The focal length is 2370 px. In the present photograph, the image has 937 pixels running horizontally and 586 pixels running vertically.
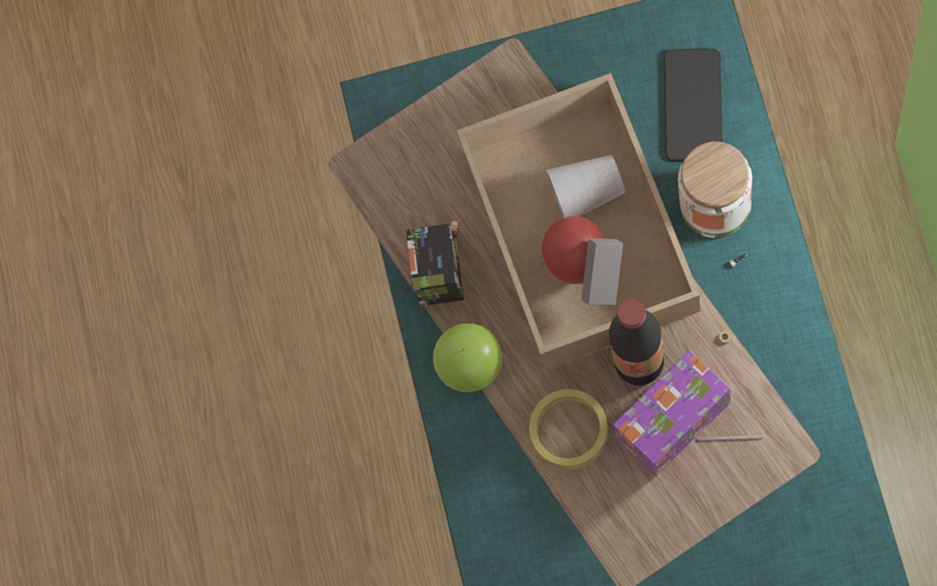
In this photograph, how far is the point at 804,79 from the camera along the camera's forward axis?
3872 mm

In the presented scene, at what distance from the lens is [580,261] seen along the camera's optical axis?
9.249 ft

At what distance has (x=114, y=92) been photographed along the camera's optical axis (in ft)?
13.109

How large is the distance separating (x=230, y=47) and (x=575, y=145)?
3.948 feet

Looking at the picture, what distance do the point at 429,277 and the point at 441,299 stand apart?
6.6 centimetres

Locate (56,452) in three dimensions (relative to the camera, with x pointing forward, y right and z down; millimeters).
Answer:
(3838, -666, 258)

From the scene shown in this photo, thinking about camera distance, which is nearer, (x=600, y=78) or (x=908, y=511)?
(x=600, y=78)

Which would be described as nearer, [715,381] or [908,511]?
[715,381]

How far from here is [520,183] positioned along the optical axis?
115.56 inches

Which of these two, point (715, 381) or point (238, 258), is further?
point (238, 258)

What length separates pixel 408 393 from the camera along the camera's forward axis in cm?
380.1

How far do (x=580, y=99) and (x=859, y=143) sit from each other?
1.042 meters

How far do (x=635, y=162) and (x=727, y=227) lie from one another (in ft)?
0.499

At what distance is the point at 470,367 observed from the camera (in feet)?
9.213

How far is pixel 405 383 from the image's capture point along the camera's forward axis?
3806 mm

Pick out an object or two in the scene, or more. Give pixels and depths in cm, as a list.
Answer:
- box (435, 264): 283.7 cm

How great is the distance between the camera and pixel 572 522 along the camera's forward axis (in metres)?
2.818

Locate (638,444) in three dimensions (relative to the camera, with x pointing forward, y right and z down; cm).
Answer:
(275.8, 19.8, 17.7)
